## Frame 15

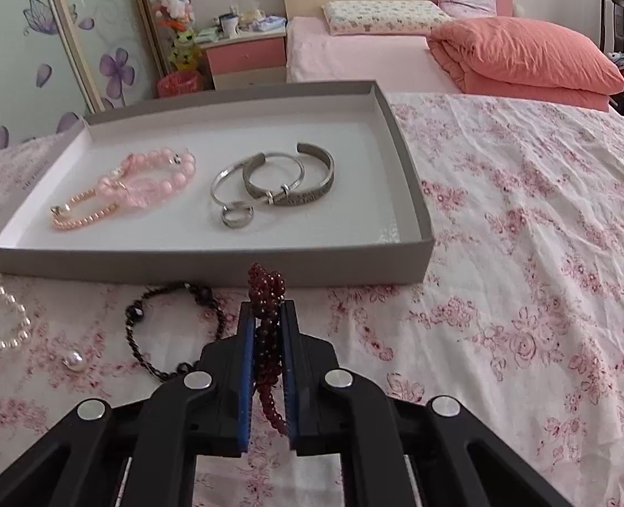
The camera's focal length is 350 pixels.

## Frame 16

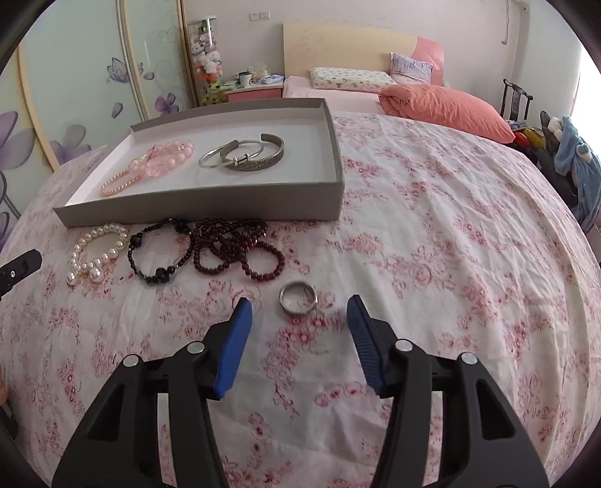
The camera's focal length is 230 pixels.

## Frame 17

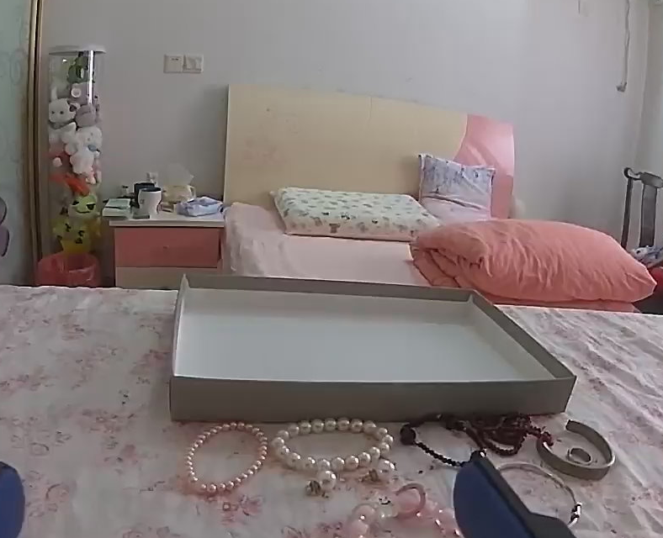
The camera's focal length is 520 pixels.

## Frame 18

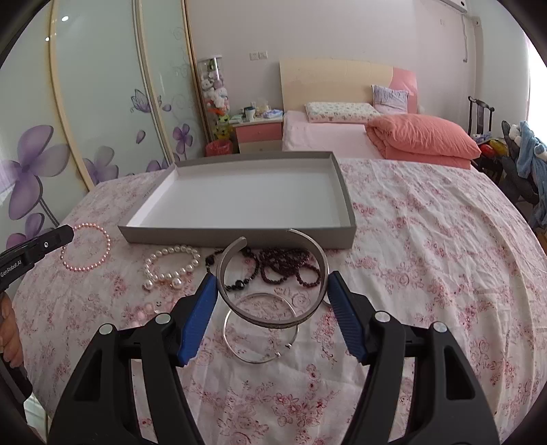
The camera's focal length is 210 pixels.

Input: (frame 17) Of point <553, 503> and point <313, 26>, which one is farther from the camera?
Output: point <313, 26>
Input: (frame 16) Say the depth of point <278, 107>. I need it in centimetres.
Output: 27.5 cm
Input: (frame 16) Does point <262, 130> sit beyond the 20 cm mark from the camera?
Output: yes
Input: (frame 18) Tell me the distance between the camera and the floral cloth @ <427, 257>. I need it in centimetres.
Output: 19.4 cm
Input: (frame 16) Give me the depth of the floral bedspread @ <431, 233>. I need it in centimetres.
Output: 15.7 cm
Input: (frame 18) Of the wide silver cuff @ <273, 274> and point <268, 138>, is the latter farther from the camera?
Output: yes
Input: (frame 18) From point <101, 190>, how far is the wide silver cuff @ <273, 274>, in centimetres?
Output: 57.0 cm
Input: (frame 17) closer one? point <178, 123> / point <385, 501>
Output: point <385, 501>
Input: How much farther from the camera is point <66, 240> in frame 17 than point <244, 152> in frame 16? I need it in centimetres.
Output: 176.4 cm
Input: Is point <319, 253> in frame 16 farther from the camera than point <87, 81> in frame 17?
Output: no
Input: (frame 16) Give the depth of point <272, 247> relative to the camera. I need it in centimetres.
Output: 14.8 cm
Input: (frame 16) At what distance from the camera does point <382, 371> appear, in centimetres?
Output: 6.3 cm
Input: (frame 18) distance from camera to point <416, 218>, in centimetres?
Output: 25.0 cm
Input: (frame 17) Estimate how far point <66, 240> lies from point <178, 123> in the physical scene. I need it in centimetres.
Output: 71.9 cm
